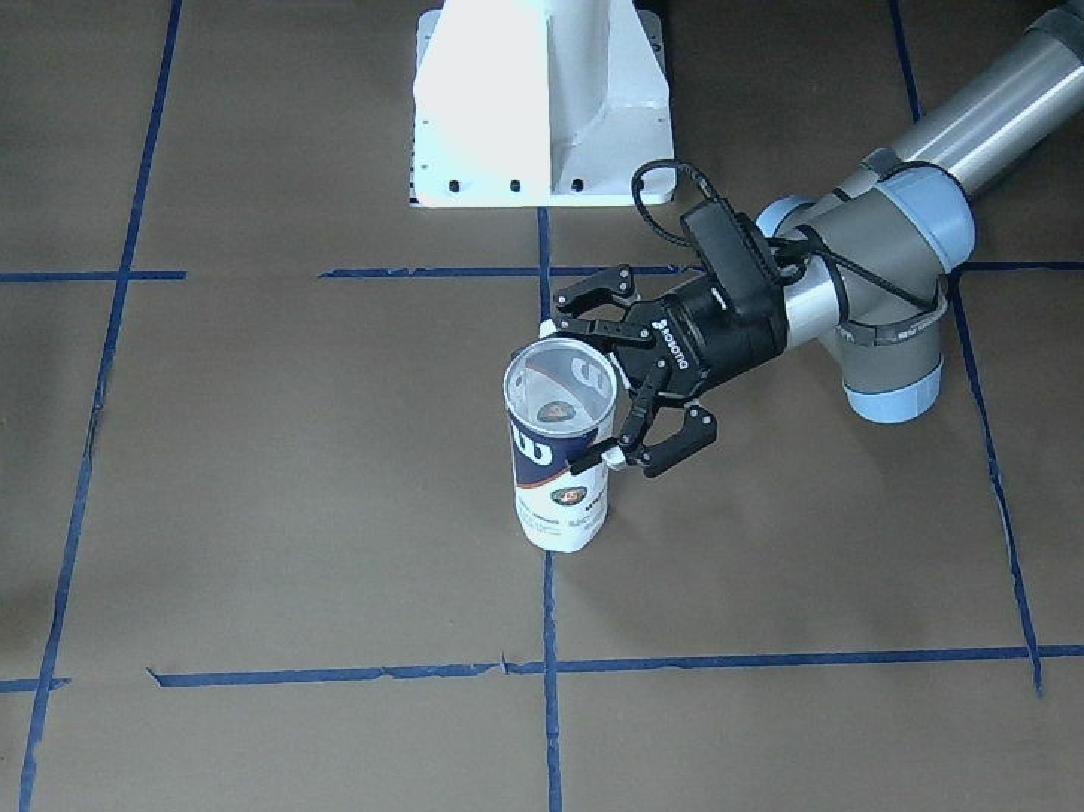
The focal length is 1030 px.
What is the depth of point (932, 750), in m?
0.82
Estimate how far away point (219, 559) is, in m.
0.86
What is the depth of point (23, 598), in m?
0.84
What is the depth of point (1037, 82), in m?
0.81
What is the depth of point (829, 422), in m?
0.94
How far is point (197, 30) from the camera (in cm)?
110.5
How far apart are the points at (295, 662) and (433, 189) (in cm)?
48.8
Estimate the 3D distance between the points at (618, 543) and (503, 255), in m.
0.33
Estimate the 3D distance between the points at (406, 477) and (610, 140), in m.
0.42
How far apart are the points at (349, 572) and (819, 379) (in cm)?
46.0
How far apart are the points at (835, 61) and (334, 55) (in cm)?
54.2
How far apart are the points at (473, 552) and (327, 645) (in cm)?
14.2
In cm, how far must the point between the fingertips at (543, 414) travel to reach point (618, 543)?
19.3
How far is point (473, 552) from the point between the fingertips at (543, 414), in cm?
19.6
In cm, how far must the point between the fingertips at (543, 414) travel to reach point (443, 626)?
22.1
